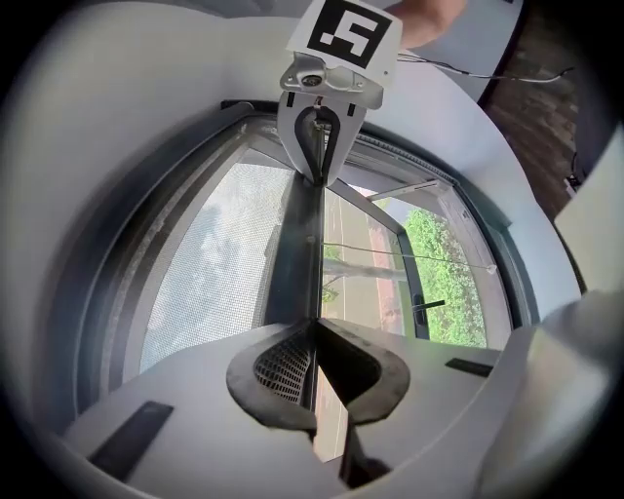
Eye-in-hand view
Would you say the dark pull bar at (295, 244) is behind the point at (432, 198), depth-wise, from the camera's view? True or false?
false
